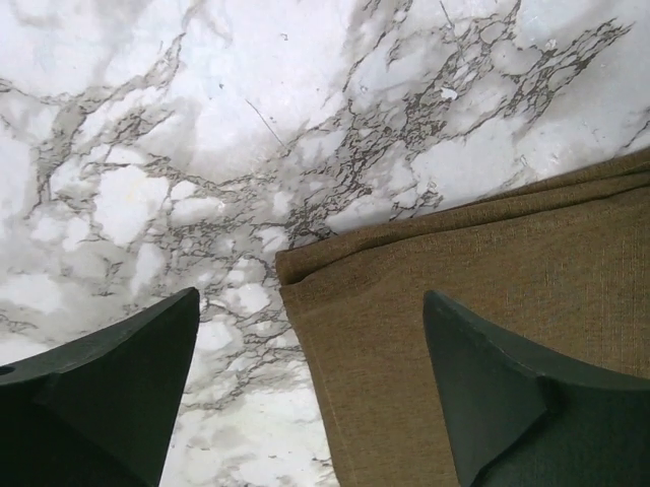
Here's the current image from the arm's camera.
Which is closer: point (128,345), point (109,163)?
A: point (128,345)
B: point (109,163)
A
closest to cam between point (159,175) and point (5,323)?
A: point (159,175)
B: point (5,323)
A
Can you estimate how far point (128,345) is from point (5,323)?
A: 22 inches
B: 5 inches
C: 45 inches
D: 11 inches
D
Where along the depth axis is point (397,468), counting from the camera?
A: 12 inches
B: 7 inches
A
I'd like to know which is nearer the camera: point (177,231) or point (468,90).
A: point (177,231)
B: point (468,90)
B
Point (159,175) and point (468,90): distance?
A: 7 inches
B: 4 inches
A
If you stretched a string from point (177,231) straight to point (397,468), how long would it be?
A: 9 inches
B: 5 inches
A
